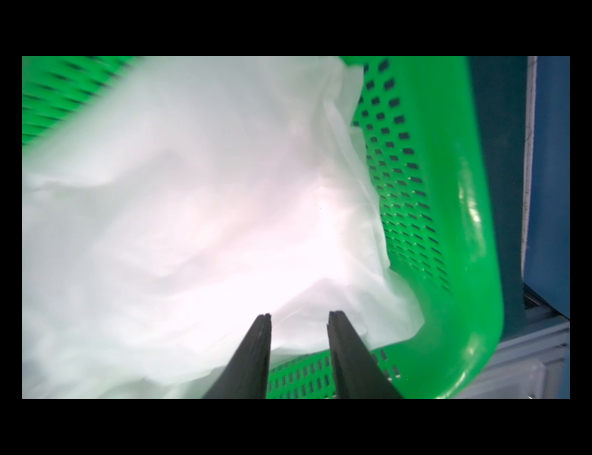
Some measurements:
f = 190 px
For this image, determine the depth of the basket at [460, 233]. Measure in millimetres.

97

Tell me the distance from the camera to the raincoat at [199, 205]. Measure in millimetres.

137

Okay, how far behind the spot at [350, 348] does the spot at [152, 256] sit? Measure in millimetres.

74

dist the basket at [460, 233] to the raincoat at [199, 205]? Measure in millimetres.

158

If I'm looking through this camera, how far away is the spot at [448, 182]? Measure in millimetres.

91

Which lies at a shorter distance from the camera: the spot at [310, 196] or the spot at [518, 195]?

spot at [310, 196]

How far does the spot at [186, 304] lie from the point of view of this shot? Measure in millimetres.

164

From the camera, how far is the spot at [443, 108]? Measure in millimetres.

78

